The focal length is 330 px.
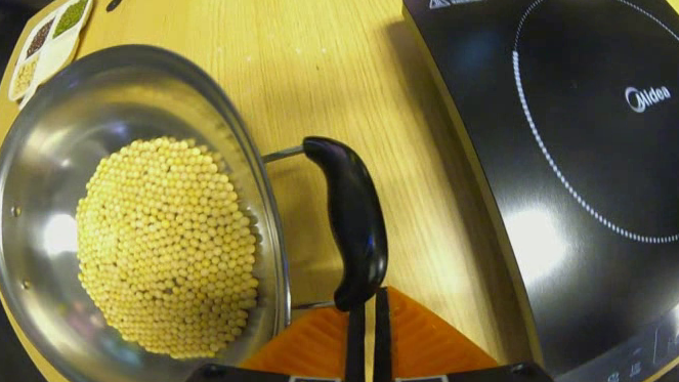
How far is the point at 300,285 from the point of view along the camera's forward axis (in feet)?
0.641

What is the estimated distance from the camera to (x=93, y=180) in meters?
0.221

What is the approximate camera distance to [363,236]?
0.390ft

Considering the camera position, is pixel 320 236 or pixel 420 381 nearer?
pixel 420 381

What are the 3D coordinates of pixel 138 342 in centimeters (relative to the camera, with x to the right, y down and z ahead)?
(-15.4, 13.9, 19.2)

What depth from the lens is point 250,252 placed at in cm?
20.0

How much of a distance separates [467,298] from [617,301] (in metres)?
0.090

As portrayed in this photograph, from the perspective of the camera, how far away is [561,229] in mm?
128

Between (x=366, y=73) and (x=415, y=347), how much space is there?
198 millimetres

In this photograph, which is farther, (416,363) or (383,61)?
(383,61)

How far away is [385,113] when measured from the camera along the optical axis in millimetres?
210

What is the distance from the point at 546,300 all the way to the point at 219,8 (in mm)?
365

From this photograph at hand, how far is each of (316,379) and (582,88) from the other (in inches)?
7.54

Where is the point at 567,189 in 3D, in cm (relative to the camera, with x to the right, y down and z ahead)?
(10.8, 0.4, 13.0)

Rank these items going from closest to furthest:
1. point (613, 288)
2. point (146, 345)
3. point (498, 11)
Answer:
point (613, 288) → point (498, 11) → point (146, 345)

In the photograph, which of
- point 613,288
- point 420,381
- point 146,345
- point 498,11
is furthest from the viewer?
point 146,345

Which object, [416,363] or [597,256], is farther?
[597,256]

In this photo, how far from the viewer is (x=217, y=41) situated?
0.253 metres

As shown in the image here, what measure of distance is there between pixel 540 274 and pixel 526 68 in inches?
4.76

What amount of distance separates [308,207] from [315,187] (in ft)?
0.048

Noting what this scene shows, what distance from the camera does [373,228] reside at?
11.9 centimetres

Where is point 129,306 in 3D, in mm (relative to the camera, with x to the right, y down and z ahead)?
(-160, 107, 200)

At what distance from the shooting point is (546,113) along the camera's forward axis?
0.451ft
